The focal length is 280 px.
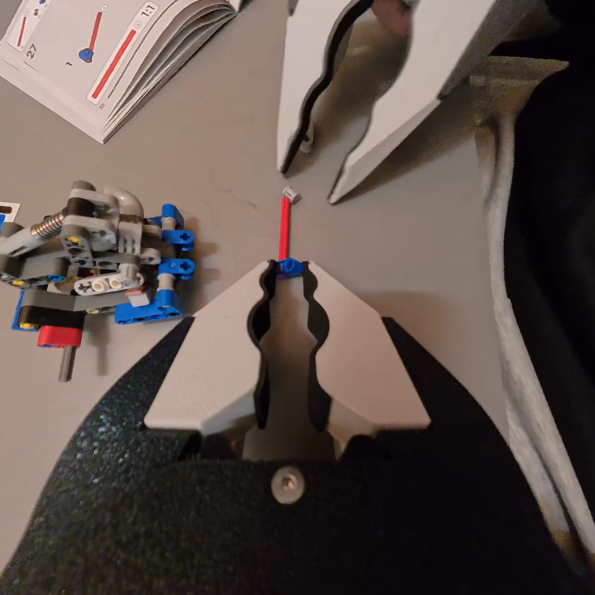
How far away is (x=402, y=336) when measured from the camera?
3.54 inches

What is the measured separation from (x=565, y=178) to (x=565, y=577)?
21.7 centimetres

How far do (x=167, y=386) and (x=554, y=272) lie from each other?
0.744 feet

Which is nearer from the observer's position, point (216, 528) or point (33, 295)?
point (216, 528)

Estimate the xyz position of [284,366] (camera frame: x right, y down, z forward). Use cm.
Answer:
(-0.7, 3.6, 14.2)

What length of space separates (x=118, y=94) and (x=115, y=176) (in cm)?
5.4

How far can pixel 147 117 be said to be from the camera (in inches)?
6.88

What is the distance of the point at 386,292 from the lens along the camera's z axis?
15.3cm

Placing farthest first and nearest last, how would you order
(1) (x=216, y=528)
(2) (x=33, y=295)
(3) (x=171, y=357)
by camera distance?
(2) (x=33, y=295)
(3) (x=171, y=357)
(1) (x=216, y=528)

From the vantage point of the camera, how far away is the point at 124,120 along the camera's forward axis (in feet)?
0.564

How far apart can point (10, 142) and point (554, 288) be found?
35.4 cm

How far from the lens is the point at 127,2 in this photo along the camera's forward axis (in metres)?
0.168

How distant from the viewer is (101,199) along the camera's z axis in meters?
0.101

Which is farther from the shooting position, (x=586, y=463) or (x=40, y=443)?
(x=586, y=463)

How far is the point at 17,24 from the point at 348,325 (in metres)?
0.291

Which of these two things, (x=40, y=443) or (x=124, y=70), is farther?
(x=124, y=70)

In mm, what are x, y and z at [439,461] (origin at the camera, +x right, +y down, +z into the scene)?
(29, 34, 59)

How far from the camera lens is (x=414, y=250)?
0.160 meters

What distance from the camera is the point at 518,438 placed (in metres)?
0.200

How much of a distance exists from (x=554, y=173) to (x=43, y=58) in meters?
0.341

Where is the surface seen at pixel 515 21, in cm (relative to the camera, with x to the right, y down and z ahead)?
(8.0, -10.1, 10.3)

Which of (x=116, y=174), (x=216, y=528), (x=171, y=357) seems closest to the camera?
(x=216, y=528)

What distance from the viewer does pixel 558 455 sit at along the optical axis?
181 mm
